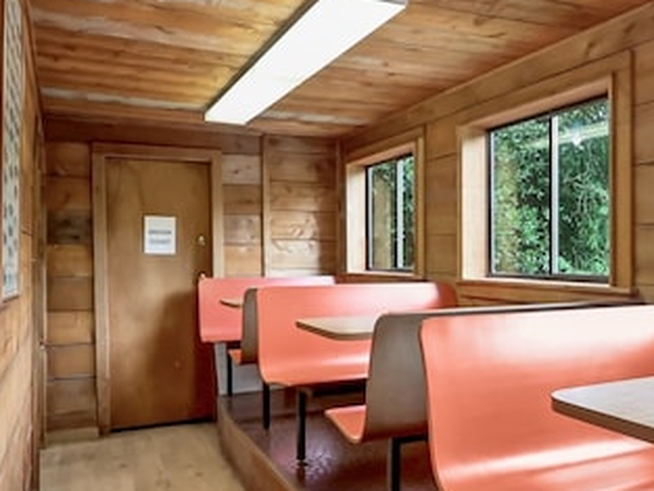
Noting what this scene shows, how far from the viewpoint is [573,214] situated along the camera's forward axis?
3.09 m

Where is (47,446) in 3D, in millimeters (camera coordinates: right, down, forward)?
(-1728, 1275, 4616)

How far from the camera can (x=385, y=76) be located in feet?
12.0

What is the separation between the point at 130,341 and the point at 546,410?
3.61m

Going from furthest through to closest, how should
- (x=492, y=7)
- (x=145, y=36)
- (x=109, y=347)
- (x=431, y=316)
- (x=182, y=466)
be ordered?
(x=109, y=347), (x=182, y=466), (x=145, y=36), (x=492, y=7), (x=431, y=316)

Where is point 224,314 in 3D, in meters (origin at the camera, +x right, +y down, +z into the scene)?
(-0.66, 0.47, 4.76)

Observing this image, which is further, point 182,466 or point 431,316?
point 182,466

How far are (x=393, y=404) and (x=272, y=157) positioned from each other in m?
3.28

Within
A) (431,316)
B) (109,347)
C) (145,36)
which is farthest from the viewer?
(109,347)

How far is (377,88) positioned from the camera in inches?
155

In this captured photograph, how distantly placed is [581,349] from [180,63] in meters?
2.41

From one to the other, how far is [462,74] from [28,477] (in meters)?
2.82

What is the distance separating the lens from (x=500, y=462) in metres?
1.82

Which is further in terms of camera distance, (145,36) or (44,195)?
(44,195)

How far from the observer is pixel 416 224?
13.8 feet

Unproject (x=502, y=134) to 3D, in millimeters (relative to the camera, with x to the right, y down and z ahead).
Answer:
(968, -606, 3689)

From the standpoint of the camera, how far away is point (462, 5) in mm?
2614

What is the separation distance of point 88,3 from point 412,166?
2.38 meters

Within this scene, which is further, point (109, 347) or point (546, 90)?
point (109, 347)

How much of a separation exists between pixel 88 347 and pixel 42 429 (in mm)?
606

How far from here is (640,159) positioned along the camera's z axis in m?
2.52

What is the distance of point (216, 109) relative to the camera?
424 cm

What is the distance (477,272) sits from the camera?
145 inches
